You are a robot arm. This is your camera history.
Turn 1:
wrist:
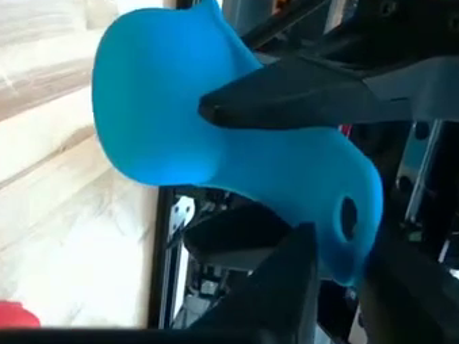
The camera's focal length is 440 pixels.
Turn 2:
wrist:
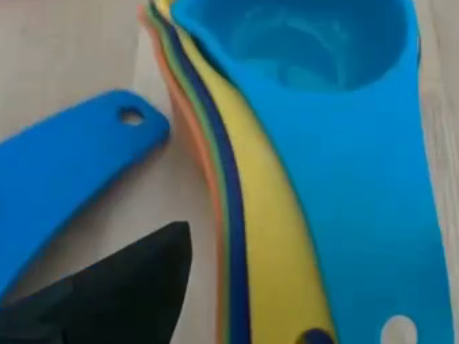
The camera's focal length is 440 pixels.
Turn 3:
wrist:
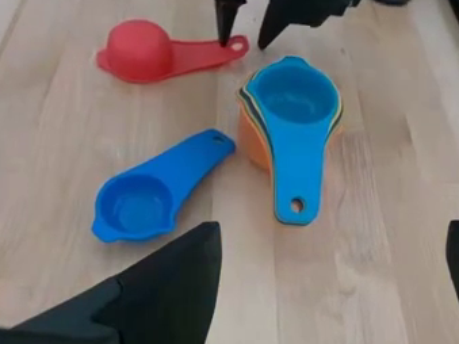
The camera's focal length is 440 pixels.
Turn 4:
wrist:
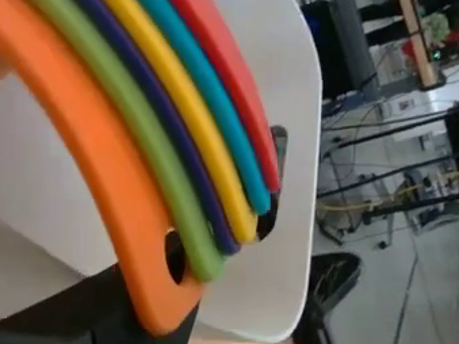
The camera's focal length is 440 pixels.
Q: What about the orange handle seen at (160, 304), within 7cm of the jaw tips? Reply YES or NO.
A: YES
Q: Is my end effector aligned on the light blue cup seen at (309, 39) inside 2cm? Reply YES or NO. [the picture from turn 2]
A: NO
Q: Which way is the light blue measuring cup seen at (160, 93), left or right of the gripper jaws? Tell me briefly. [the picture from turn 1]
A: That's left.
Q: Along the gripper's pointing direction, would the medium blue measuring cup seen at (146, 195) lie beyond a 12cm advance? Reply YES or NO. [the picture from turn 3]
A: YES
